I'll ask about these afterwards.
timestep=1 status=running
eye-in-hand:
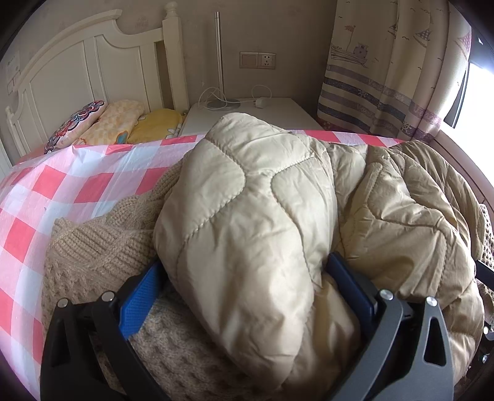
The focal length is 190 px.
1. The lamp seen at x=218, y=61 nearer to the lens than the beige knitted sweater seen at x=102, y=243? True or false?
False.
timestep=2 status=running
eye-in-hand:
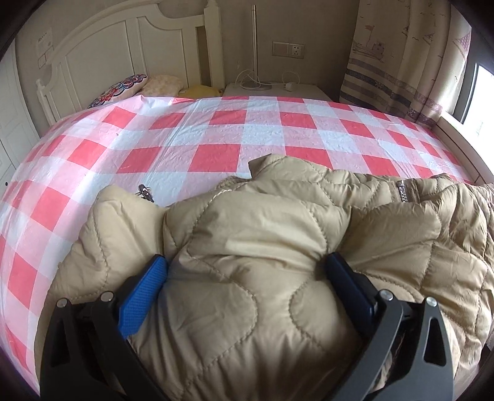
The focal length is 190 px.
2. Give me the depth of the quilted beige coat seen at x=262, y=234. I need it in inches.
4in.
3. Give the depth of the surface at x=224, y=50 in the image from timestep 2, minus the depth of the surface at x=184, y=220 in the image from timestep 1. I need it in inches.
27in.
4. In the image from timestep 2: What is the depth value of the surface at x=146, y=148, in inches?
10in.
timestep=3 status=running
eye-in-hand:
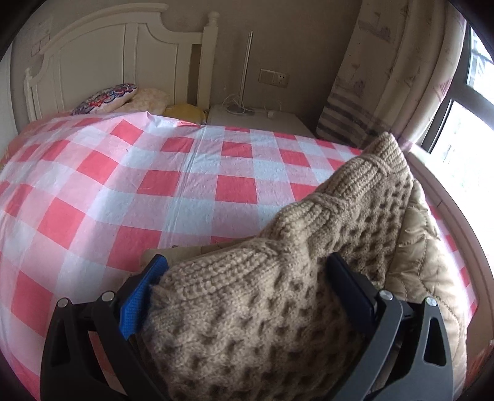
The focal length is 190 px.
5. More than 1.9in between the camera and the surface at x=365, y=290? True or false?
True.
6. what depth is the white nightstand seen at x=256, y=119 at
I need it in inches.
35in.
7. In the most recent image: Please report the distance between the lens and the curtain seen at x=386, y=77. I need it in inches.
21in.
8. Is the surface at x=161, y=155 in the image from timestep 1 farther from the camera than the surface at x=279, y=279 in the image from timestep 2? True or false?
True.
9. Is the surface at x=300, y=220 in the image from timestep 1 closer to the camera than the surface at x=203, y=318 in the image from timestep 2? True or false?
False.
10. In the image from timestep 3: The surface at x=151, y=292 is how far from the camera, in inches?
3in.
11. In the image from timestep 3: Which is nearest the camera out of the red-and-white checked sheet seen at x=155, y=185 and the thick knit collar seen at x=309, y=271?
The thick knit collar.
